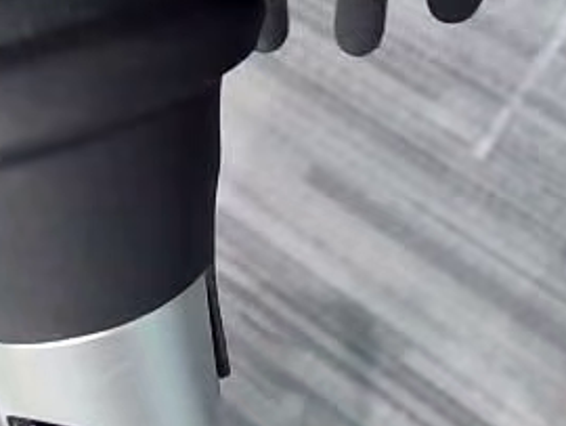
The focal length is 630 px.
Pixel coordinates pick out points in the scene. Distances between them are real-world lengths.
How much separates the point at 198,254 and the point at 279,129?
23.89 inches

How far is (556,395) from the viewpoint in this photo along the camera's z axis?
1.975ft

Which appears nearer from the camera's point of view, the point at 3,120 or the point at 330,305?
the point at 3,120

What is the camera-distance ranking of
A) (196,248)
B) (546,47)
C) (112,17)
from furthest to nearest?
(546,47)
(196,248)
(112,17)

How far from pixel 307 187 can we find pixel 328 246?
6.6 centimetres

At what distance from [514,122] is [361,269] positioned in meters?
0.205

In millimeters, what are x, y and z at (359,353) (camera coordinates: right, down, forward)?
(79, 145, 665)

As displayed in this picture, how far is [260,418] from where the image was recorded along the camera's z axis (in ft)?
2.342

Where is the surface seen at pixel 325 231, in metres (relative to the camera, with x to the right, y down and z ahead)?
(0.045, 0.019, 0.666)

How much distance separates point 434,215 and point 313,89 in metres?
0.178

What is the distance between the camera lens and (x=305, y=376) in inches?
27.14

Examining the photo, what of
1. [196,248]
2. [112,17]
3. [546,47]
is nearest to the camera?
[112,17]

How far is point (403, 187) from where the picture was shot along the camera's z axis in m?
0.634

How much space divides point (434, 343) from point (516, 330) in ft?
0.253

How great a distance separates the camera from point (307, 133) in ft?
2.175

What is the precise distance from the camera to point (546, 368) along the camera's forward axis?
60.4cm

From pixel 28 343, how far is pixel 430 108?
1.921ft

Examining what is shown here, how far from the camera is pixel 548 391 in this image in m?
0.605

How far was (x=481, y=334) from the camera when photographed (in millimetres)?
621

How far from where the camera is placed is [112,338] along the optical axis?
0.070 metres

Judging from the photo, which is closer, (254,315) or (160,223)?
(160,223)

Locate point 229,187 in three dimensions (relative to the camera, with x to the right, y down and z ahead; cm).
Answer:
(-6.0, -2.9, 70.2)

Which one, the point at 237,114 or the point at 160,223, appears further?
the point at 237,114
